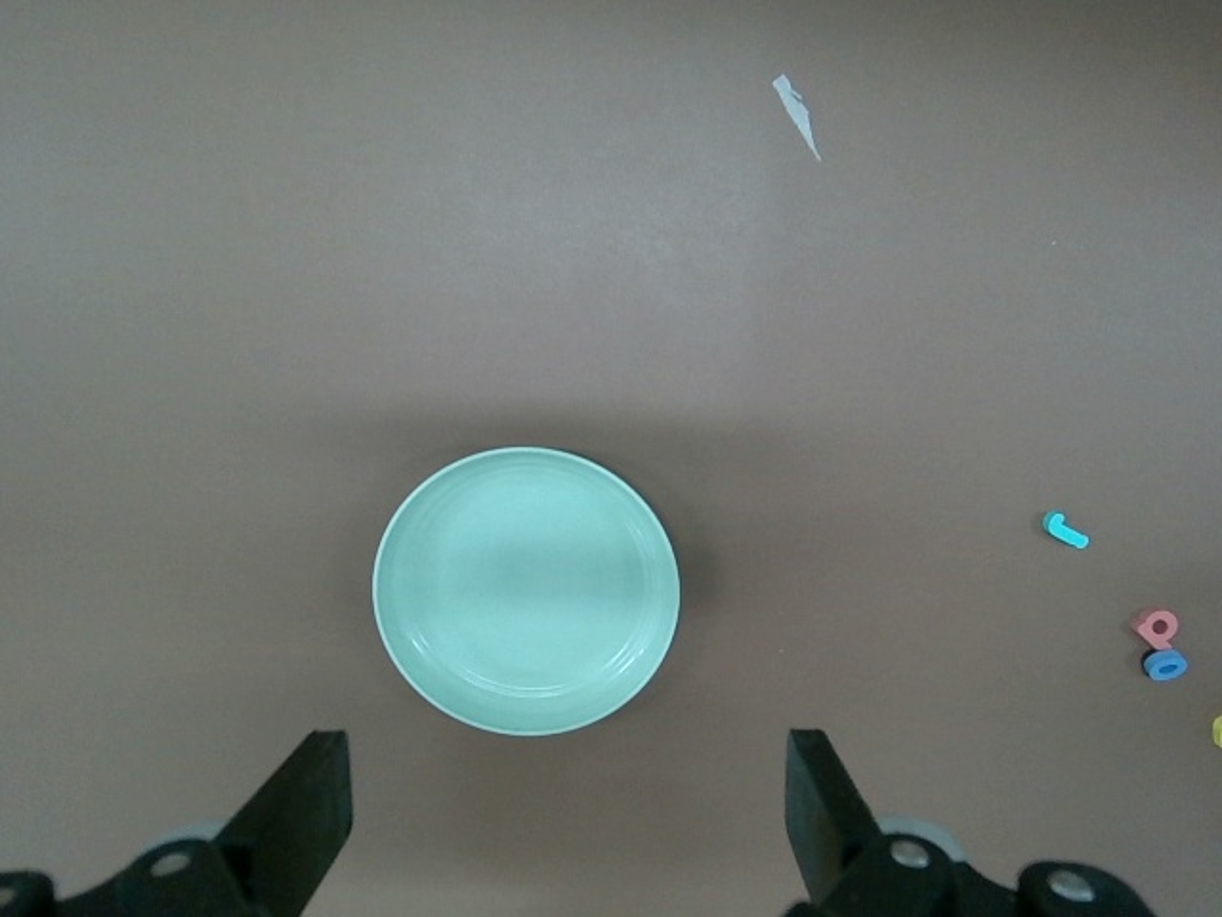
1. distance camera the green plate at (527, 572)
0.498 m
2. Teleop here, how wide is the green plate at (527, 572) so I can set the jaws?
0.197 m
